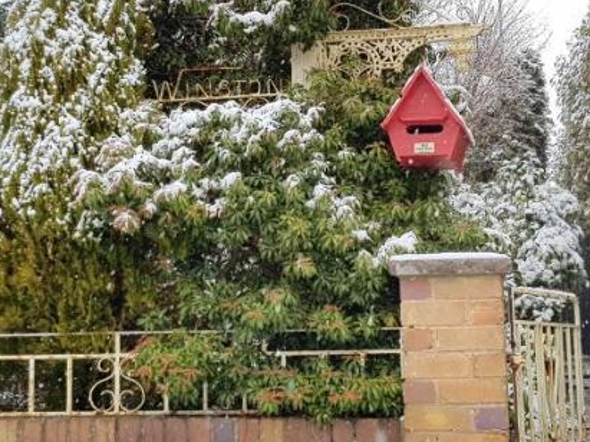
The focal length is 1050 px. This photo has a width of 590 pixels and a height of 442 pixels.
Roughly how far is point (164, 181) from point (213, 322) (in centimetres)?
81

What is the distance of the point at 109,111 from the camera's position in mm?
5909

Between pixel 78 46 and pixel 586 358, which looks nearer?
pixel 78 46

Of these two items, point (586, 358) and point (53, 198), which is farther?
point (586, 358)

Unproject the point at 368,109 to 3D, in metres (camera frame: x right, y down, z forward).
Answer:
(0.42, -0.64, 5.96)

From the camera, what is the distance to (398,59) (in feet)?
20.6

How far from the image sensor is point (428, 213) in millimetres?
5860

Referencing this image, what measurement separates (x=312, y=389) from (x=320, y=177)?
1.18 metres

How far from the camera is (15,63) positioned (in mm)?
6169

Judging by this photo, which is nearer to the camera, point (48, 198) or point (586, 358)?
point (48, 198)

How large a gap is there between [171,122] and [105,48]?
2.03ft

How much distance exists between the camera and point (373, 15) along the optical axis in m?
6.60

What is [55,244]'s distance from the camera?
586 cm

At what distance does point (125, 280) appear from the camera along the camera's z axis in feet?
19.6

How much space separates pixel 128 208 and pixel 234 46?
63.9 inches

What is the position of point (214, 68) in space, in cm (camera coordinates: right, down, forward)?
(-52, -100, 679)

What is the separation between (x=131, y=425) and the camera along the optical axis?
533cm

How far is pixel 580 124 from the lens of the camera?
1467 cm

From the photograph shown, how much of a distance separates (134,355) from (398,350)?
1.34 metres

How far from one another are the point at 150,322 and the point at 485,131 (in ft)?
43.0

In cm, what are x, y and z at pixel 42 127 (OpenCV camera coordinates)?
(-142, -53, 589)
